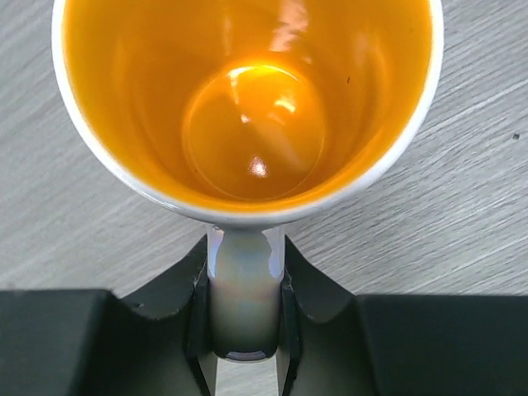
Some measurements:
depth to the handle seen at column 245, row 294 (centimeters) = 9
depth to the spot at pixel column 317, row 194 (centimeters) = 7
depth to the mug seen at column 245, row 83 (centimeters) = 15
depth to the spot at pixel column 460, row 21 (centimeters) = 18
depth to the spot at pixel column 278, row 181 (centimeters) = 15
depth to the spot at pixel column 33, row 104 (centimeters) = 24
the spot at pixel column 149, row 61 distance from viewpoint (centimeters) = 11
